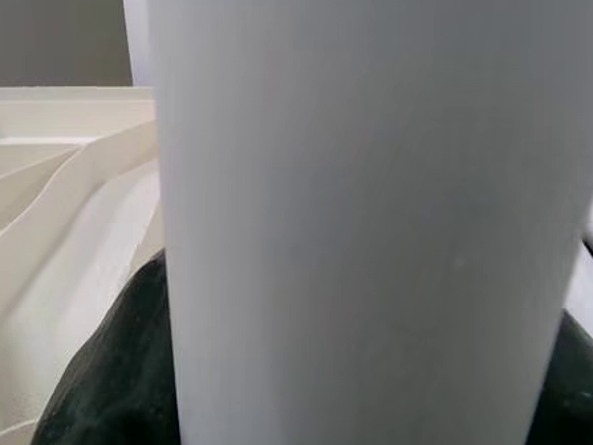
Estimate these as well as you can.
Which one is closer up, point x=89, y=368 or point x=81, y=280? Answer: Point x=89, y=368
Of the two, point x=447, y=20 and point x=130, y=308, which is closest to the camera? Answer: Point x=447, y=20
I'm wondering how far point x=447, y=20 is from point x=157, y=359. Answer: Approx. 4.6 cm
What's the distance from my viewpoint to point x=305, y=5? Answer: Approx. 4.4 cm
From where this photo was taken, how far away is point x=508, y=56? Answer: Approx. 4.7 cm
How far away does point x=157, y=359 sit from the point where this was shot? Answer: Approx. 6.1 cm
how far away is point x=89, y=368 from point x=508, y=56 Answer: Approx. 5.4 cm
how far point x=130, y=308 from point x=81, y=280 Answer: Approx. 26.0 cm
